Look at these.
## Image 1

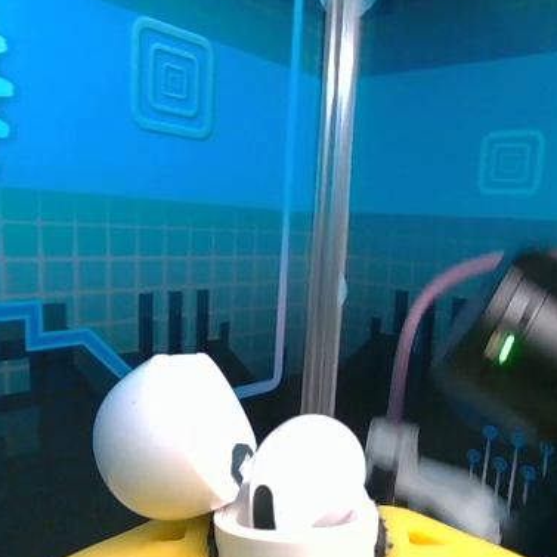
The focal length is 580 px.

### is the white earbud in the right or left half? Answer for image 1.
left

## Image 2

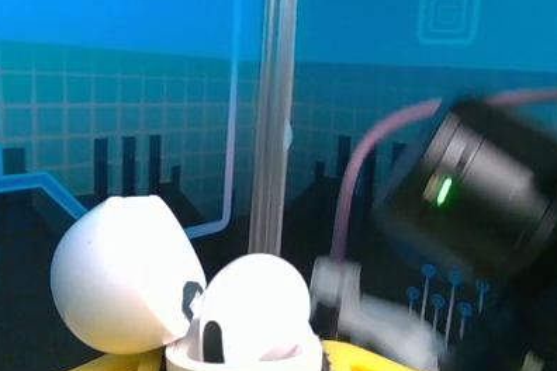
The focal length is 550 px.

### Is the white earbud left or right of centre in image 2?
left

